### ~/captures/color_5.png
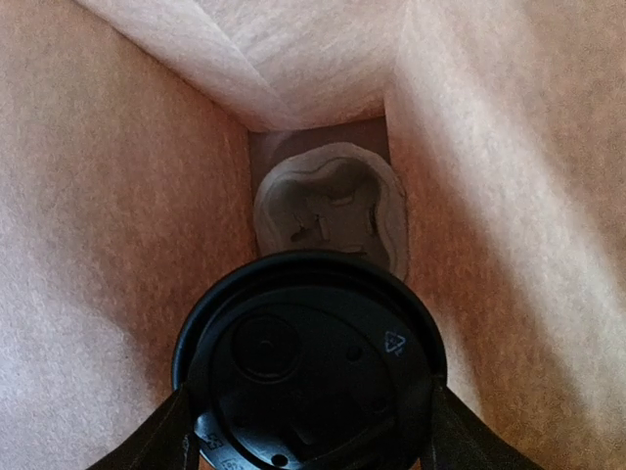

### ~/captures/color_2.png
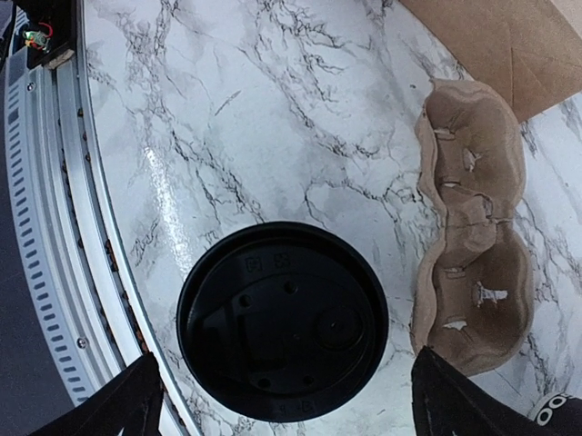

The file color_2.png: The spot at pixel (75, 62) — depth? 255 millimeters.
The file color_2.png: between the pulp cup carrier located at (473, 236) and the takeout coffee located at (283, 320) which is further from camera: It would be the pulp cup carrier.
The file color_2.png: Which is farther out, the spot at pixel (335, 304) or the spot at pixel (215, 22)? The spot at pixel (215, 22) is deeper.
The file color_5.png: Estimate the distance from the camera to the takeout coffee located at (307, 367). It's roughly 81 millimeters from the lens.
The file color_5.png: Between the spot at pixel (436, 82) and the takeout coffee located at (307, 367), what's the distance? approx 109 millimeters
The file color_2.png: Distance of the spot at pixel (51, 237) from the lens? Estimated at 238 millimeters.
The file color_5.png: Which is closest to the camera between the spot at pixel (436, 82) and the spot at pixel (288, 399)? The spot at pixel (288, 399) is closest.
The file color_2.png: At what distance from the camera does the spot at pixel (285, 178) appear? Depth: 237 millimeters.
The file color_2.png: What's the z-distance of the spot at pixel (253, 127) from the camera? 241 millimeters from the camera.
